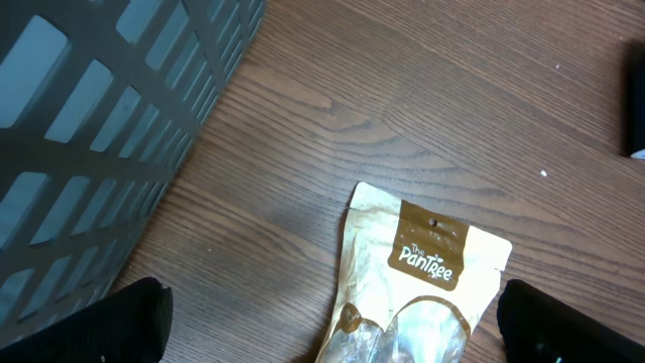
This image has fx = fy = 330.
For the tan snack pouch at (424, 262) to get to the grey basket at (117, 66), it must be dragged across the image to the left.
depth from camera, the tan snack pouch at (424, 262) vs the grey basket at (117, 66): farther
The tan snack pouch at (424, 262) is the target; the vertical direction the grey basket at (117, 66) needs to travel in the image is down.
